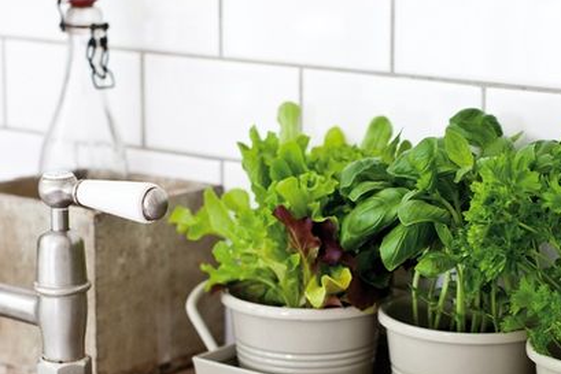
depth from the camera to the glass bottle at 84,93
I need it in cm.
191.1 centimeters.

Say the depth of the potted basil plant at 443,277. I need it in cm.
171.3 centimeters.

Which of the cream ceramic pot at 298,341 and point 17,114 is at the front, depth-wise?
The cream ceramic pot at 298,341.

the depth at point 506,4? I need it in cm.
171.9 centimeters.

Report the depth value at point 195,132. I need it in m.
1.933 meters.

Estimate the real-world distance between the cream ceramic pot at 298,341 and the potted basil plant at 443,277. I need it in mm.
124 millimeters.

